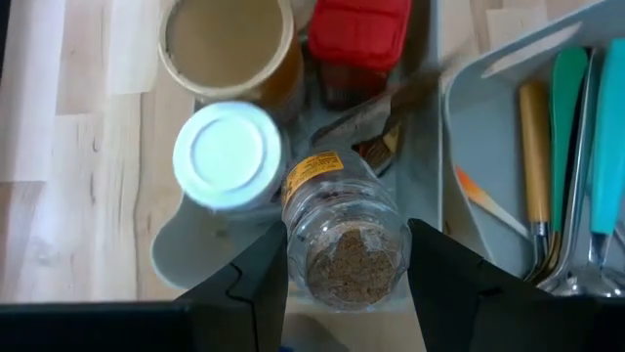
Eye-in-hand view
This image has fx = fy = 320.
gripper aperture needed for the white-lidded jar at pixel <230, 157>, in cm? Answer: around 4.9 cm
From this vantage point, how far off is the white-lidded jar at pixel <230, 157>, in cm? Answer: around 13.4 cm
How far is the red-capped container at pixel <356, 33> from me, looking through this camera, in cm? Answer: around 15.6 cm
